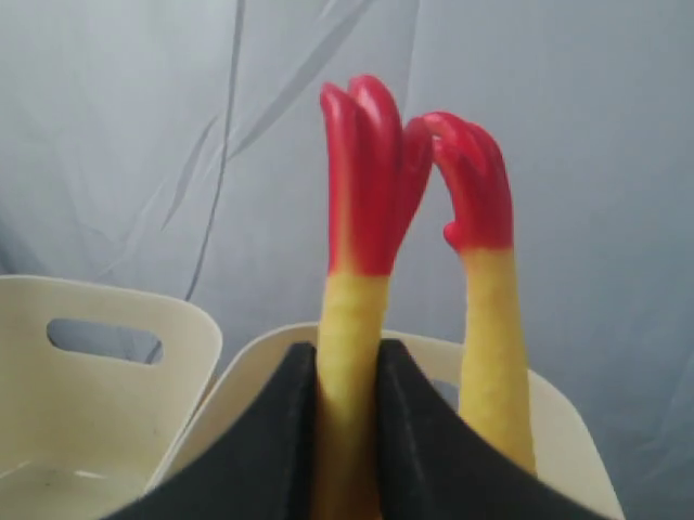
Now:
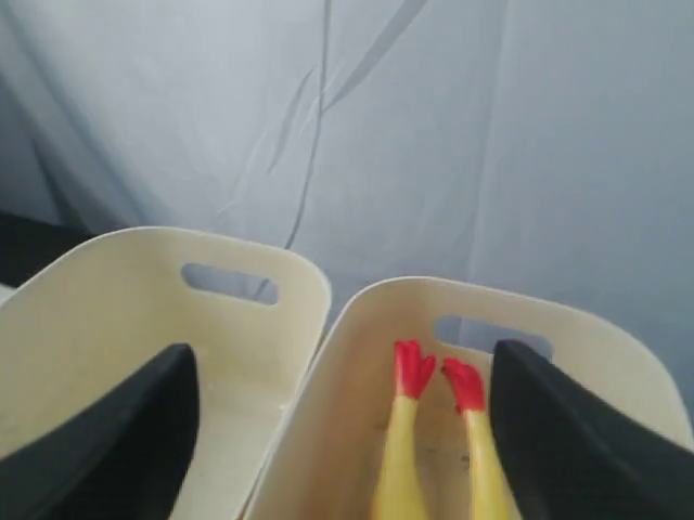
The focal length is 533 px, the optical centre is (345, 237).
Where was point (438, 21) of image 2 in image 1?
[342, 71]
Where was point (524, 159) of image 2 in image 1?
[428, 211]
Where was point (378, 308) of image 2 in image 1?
[278, 361]
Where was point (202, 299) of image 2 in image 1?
[71, 361]
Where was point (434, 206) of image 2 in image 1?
hidden
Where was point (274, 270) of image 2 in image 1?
[160, 322]
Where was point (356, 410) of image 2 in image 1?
hidden
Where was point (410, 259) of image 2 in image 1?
[316, 317]
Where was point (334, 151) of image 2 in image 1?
[236, 201]
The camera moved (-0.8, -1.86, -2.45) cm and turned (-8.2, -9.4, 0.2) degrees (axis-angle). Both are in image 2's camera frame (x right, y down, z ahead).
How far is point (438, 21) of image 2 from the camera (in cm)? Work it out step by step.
Match in image 1: (342, 71)
Lens distortion: small
With the camera's turn undone = (342, 71) rotated by (8.2, 9.4, -0.2) degrees = (432, -20)
Parallax in y = -20 − 21 = -41 px
Pixels from centre = -20 − 237 = -257 px
Depth = (focal length × move down − pixels from centre × move ahead) / parallax = (533 × (-1.86) − (-257) × (-2.45)) / (-41) = (-991.38 − 629.65) / (-41) = -1621.03 / (-41) = 39.5 cm
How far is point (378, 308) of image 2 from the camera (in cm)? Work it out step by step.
Match in image 1: (278, 361)
Lens distortion: small
With the camera's turn undone = (278, 361) rotated by (8.2, 9.4, -0.2) degrees = (367, 282)
Parallax in y = 282 − 308 = -26 px
Pixels from centre = 282 − 237 = 45 px
Depth = (focal length × move down − pixels from centre × move ahead) / parallax = (533 × (-1.86) − 45 × (-2.45)) / (-26) = (-991.38 − (-110.25)) / (-26) = -881.13 / (-26) = 33.9 cm
